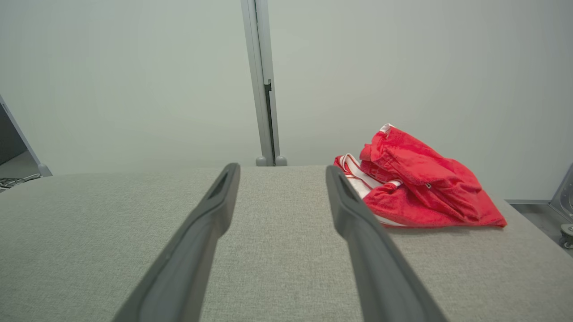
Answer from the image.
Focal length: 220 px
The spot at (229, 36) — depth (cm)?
60.3 centimeters
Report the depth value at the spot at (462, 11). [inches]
20.6 inches
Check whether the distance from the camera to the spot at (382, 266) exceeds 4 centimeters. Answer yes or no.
yes
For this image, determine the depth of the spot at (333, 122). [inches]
27.2 inches
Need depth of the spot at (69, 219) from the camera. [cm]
34.6 centimeters
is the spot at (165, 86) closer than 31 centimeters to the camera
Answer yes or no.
no
